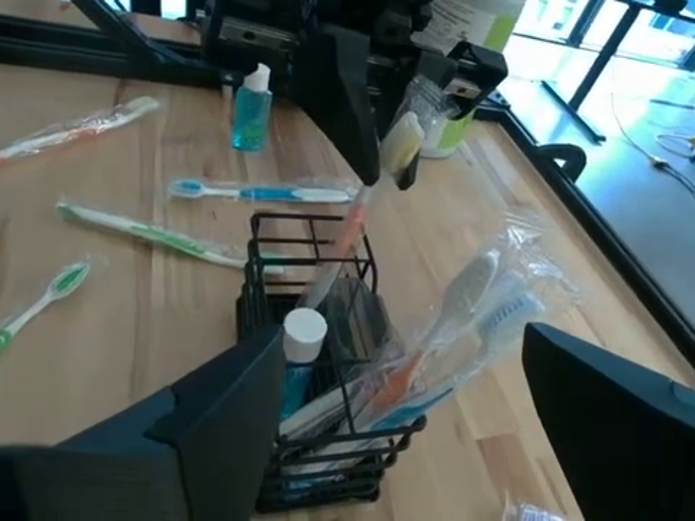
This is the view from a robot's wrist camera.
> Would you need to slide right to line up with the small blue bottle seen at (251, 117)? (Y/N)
N.
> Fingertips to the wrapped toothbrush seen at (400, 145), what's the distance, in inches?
6.2 in.
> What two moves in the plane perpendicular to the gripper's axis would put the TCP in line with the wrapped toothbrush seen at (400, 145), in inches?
Right: 0.2 in; up: 1.0 in.
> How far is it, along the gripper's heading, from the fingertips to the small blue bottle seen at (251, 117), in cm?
40.7 cm.
